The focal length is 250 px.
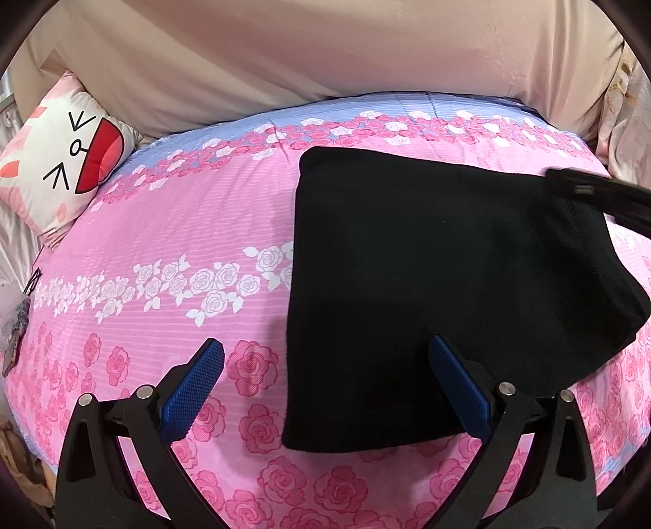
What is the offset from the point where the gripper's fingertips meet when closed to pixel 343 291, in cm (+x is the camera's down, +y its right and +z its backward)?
(-2.0, 1.0, -0.2)

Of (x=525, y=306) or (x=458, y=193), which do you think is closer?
(x=525, y=306)

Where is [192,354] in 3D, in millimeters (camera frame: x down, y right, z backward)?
(67, -98, -160)

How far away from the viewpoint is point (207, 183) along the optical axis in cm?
30.2

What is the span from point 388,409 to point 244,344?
107 millimetres

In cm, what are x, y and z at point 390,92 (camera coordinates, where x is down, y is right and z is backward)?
(-35.1, 13.6, -41.0)

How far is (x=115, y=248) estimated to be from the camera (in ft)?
0.827

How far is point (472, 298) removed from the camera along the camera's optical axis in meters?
0.123

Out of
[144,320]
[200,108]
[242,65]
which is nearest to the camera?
[144,320]

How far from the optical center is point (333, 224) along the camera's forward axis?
6.44 inches

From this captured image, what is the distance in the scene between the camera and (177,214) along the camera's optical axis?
269 mm

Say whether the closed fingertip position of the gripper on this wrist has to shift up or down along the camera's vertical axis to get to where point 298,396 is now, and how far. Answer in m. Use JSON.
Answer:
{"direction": "down", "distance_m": 0.029}

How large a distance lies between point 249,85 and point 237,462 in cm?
54.2

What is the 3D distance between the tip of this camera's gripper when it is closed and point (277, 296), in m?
0.064

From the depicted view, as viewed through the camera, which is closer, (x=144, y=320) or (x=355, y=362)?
(x=355, y=362)

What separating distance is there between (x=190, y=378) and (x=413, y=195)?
176 millimetres

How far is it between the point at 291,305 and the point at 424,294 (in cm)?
7.4

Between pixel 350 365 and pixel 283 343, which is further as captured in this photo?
pixel 283 343

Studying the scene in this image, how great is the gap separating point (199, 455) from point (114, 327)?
0.155 m

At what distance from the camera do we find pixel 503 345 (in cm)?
10.6

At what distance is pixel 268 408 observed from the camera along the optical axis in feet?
0.440

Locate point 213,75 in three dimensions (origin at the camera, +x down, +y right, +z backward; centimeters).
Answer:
(-35.5, -20.8, -33.7)

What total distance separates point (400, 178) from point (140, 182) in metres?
0.451

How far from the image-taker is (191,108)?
0.399 meters

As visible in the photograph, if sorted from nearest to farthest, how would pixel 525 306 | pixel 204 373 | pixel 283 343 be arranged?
pixel 204 373
pixel 525 306
pixel 283 343

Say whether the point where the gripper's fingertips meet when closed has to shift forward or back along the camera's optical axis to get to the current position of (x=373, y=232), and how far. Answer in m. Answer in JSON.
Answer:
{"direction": "forward", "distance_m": 0.024}

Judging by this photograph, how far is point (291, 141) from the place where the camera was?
342 mm
